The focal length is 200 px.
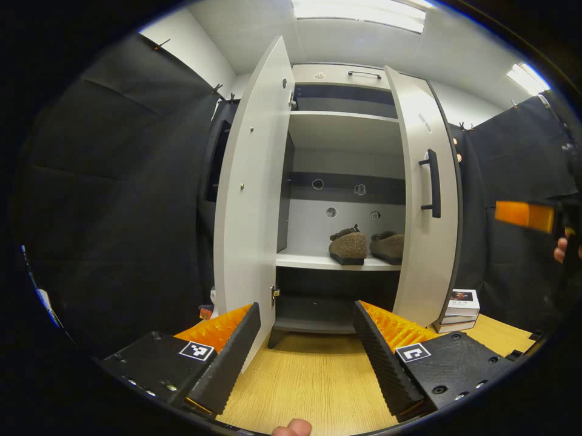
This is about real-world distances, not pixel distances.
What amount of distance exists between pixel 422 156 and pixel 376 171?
0.392m

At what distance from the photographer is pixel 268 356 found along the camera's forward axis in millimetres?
415

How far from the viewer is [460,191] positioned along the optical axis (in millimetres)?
365

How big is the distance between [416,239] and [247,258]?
0.987ft

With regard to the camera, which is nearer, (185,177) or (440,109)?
(440,109)

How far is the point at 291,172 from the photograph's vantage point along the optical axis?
2.420 feet

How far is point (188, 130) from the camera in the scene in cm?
83.9

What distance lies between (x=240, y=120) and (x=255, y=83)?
0.093 meters

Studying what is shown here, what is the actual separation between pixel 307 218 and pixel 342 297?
14.45 inches

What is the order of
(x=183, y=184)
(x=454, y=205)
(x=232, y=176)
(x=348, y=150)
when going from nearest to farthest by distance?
(x=232, y=176) < (x=454, y=205) < (x=348, y=150) < (x=183, y=184)

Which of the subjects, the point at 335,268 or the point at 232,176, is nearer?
the point at 232,176

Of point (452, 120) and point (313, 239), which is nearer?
point (313, 239)

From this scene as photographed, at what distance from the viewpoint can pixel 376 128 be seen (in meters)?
0.516

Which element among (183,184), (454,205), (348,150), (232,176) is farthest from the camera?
(183,184)

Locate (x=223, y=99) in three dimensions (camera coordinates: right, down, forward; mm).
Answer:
(-504, -930, 1058)

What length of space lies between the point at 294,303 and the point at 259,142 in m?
0.549

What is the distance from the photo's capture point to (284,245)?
688 mm

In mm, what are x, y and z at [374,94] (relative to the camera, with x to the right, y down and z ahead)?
(283, -514, 514)

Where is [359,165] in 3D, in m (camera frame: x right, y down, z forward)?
(0.268, -0.238, 0.707)

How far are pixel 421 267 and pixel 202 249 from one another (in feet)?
3.231

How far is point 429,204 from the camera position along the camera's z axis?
1.030ft

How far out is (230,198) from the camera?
0.232 m

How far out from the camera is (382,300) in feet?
1.957
